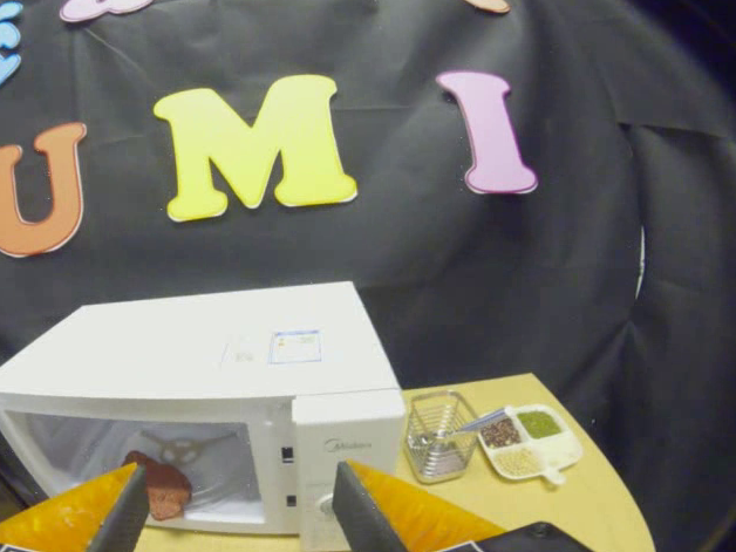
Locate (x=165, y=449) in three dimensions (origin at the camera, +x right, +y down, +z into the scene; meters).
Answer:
(-0.251, 0.261, 0.389)

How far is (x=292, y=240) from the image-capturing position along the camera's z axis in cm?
70.0

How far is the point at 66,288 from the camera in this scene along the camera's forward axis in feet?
1.860

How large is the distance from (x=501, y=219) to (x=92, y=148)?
2.691 feet

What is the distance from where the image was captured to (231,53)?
61.1 centimetres

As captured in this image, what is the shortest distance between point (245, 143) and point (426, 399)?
1.928 ft

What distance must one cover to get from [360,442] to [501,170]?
0.666 metres

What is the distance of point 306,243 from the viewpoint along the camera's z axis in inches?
27.75

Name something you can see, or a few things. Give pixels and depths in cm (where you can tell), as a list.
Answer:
- divided dish (526,440): 47.2 cm
- wire basket (438,435)
- white microwave (198,345): 32.0 cm

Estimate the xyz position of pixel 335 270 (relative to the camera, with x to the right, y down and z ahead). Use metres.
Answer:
(-0.061, -0.012, 0.722)

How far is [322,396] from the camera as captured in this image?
244mm

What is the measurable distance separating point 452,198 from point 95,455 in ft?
2.541

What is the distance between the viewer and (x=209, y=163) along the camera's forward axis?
646mm

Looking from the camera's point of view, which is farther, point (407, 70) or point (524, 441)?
point (407, 70)

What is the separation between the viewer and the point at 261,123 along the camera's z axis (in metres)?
0.655

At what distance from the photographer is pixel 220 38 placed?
59.6 cm

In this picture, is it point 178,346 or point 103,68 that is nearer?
point 178,346

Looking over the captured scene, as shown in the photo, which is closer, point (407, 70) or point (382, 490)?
point (382, 490)
